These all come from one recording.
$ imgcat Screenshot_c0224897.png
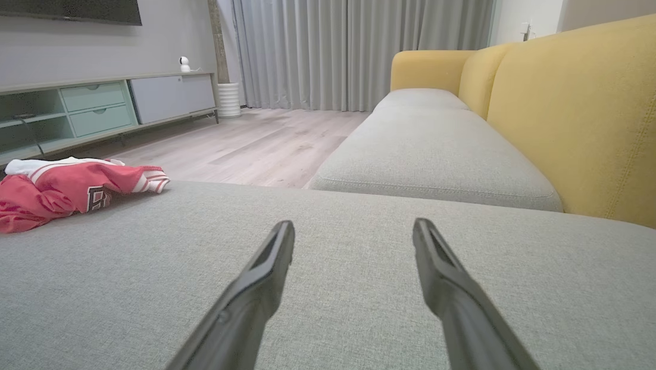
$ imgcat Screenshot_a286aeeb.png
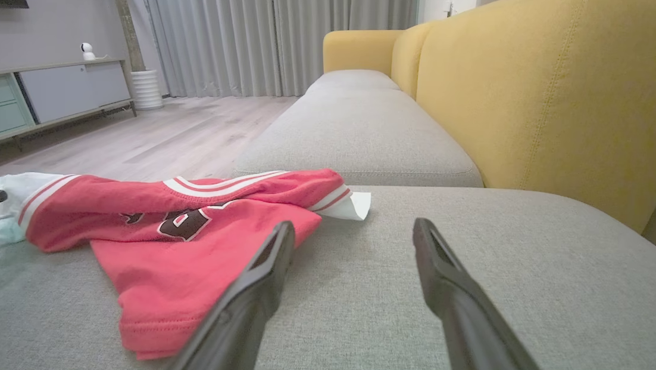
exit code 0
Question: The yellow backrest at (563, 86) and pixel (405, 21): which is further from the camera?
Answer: Pixel (405, 21) is farther.

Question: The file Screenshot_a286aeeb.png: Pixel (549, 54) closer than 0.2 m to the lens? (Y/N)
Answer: N

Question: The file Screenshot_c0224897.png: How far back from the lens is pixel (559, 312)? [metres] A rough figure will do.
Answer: The camera is 0.2 m from pixel (559, 312).

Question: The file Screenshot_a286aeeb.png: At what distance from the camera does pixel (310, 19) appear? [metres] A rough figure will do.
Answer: The camera is 3.4 m from pixel (310, 19).

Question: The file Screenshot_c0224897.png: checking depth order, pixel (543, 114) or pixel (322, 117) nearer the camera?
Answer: I'd say pixel (543, 114).

